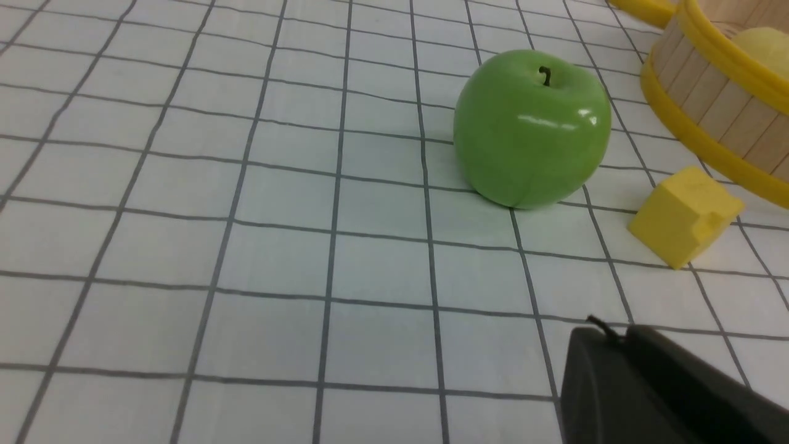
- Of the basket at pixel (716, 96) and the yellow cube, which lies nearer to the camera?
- The yellow cube.
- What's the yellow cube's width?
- 48 mm.
